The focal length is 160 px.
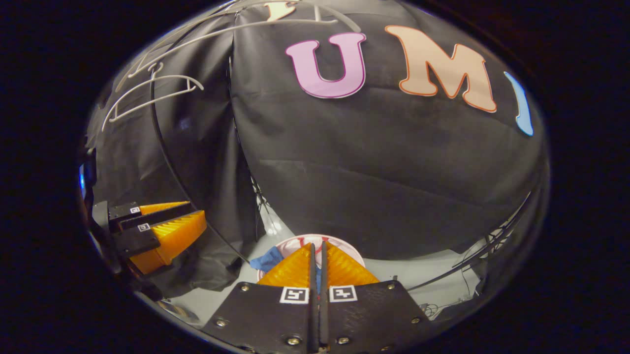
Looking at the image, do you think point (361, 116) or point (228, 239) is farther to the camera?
point (228, 239)

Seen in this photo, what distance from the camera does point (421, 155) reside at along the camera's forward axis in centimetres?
40.5

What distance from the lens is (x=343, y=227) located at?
71.4cm

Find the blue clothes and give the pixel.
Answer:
(268,260)

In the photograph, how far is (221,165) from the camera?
61.1 cm

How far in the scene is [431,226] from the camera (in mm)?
514

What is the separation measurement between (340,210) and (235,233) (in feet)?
1.91

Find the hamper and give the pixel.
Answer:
(352, 251)

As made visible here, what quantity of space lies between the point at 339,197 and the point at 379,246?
0.39 metres

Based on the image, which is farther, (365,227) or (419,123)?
(365,227)

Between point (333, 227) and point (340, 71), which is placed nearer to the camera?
point (340, 71)

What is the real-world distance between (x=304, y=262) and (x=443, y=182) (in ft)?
1.78

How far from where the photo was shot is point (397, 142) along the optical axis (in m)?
0.42

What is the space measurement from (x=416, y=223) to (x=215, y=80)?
3.671 ft

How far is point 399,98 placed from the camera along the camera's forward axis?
34.3 cm

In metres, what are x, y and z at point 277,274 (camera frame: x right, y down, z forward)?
(-0.027, 0.072, 0.086)

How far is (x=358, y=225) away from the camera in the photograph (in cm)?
66.8

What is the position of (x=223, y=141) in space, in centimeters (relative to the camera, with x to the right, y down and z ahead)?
(-41.6, -20.1, 58.8)

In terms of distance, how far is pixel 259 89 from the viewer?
490mm

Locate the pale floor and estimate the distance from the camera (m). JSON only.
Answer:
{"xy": [423, 268], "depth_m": 0.568}
